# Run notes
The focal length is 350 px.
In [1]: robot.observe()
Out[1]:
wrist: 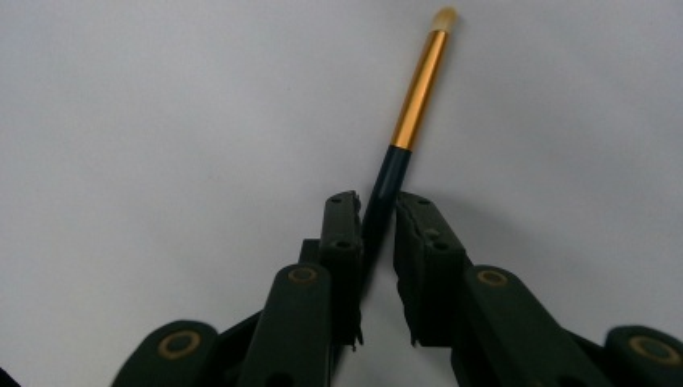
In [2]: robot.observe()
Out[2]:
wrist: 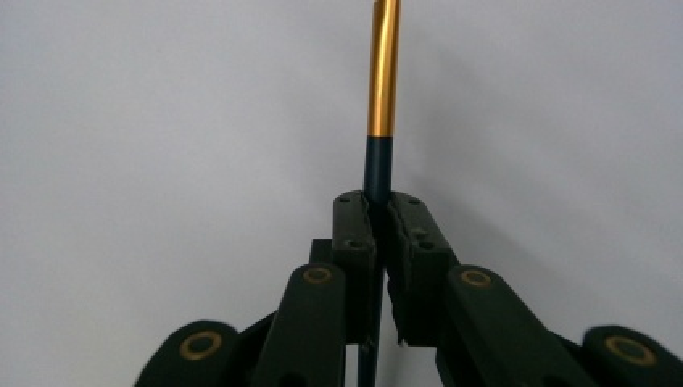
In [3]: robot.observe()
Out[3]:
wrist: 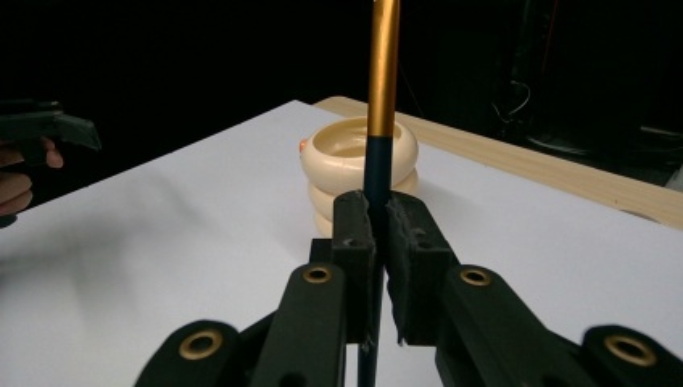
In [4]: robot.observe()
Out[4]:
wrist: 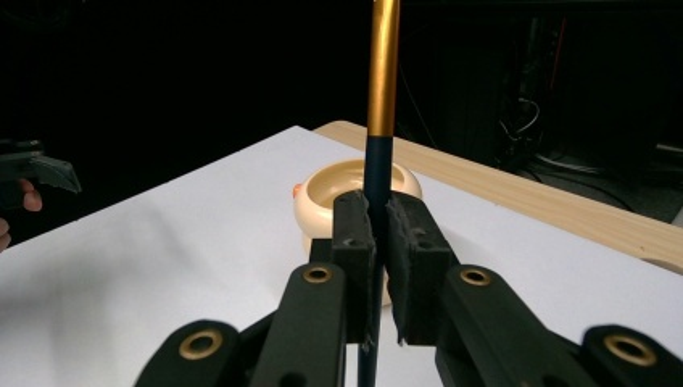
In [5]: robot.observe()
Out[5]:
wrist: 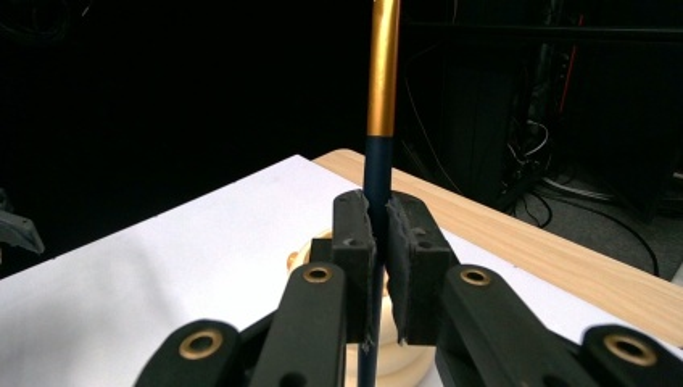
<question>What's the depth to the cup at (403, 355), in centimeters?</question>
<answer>22.3 centimetres</answer>
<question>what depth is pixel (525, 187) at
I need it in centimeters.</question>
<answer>144.0 centimetres</answer>
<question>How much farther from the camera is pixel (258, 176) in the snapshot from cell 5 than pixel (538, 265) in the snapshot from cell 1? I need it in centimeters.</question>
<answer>47.1 centimetres</answer>
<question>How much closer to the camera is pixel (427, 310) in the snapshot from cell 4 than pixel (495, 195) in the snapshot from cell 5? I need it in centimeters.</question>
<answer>126.8 centimetres</answer>
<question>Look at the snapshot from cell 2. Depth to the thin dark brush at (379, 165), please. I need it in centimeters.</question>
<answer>8.7 centimetres</answer>
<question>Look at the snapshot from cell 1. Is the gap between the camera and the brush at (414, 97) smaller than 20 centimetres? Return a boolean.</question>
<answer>true</answer>
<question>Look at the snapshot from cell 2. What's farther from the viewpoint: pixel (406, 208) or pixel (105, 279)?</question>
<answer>pixel (105, 279)</answer>
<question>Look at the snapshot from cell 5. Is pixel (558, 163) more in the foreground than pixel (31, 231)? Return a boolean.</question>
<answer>false</answer>
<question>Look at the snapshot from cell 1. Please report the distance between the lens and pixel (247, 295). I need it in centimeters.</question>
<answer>11.9 centimetres</answer>
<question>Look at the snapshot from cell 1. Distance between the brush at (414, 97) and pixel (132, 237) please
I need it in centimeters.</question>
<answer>10.6 centimetres</answer>
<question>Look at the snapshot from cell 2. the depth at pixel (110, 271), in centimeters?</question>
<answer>14.7 centimetres</answer>
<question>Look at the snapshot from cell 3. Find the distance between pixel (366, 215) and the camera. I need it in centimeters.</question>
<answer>8.3 centimetres</answer>
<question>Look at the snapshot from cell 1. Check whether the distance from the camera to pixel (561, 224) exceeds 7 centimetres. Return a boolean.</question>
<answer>true</answer>
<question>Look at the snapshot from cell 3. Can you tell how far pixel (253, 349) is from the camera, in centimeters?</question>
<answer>6.1 centimetres</answer>
